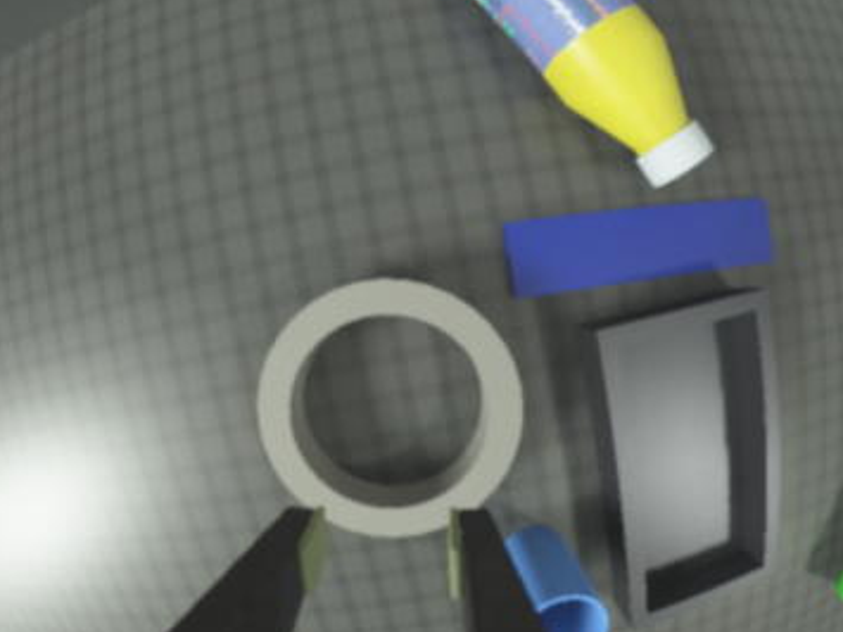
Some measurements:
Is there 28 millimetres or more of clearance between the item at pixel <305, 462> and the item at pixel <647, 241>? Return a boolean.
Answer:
False
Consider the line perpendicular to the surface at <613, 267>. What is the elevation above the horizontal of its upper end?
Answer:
90°
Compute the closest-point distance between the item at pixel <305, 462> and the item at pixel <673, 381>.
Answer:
32 millimetres
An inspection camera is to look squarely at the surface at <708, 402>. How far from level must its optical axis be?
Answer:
90°
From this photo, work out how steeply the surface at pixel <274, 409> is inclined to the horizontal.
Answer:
0°
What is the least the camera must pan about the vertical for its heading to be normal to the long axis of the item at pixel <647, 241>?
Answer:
9°
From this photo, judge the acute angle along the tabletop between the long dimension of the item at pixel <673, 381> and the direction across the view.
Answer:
77°
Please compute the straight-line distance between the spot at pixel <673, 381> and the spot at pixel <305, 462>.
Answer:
158 millimetres
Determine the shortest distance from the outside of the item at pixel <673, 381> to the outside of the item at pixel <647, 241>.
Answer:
9 millimetres
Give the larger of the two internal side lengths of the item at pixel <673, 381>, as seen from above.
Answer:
128 millimetres
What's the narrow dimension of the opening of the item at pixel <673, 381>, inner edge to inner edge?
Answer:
66 millimetres
